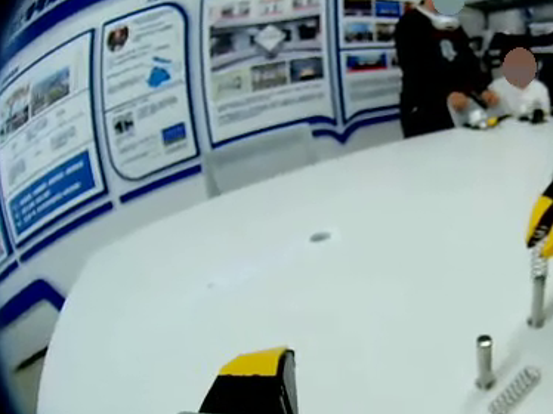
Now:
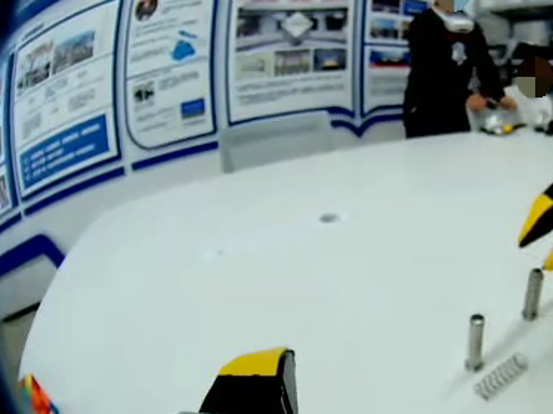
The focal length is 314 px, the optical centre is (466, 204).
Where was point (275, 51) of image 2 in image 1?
[251, 66]
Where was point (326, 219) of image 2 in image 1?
[317, 238]
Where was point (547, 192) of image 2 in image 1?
[546, 194]
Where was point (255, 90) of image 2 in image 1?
[234, 109]
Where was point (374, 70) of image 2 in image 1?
[352, 75]
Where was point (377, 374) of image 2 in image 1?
[387, 400]
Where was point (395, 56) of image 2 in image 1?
[372, 59]
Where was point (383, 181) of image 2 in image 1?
[371, 190]
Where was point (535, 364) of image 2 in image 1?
[547, 374]
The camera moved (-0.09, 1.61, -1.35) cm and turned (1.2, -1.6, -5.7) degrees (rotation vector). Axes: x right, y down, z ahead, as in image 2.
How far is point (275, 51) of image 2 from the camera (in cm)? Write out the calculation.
Match in image 1: (251, 66)
Lens distortion: too large to triangulate
Estimated depth: about 161.0 cm
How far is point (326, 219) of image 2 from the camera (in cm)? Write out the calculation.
Match in image 1: (317, 238)
Lens distortion: too large to triangulate
Estimated depth: about 51.6 cm
